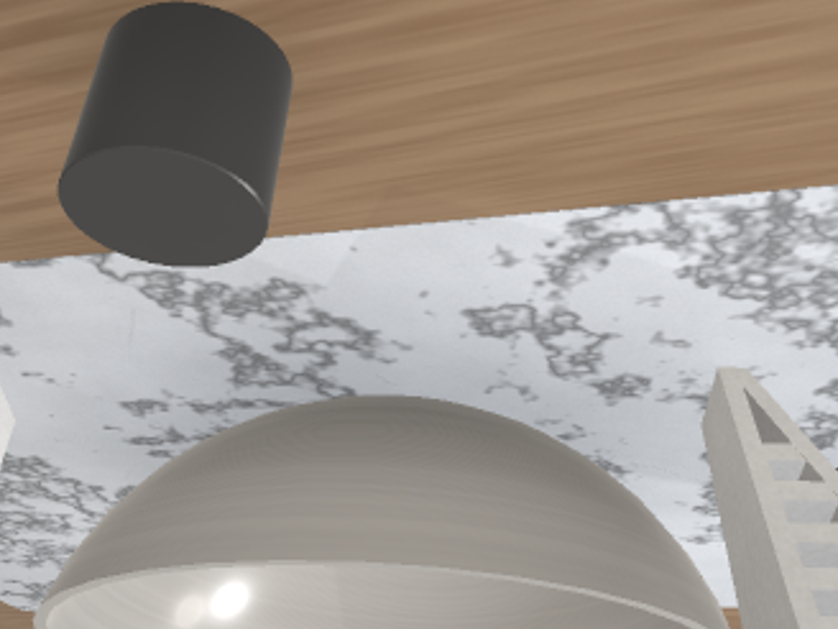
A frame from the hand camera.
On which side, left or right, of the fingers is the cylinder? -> left
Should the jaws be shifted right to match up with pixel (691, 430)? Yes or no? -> yes
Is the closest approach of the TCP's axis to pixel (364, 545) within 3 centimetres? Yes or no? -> no
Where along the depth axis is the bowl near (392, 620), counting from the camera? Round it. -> approx. 33 centimetres
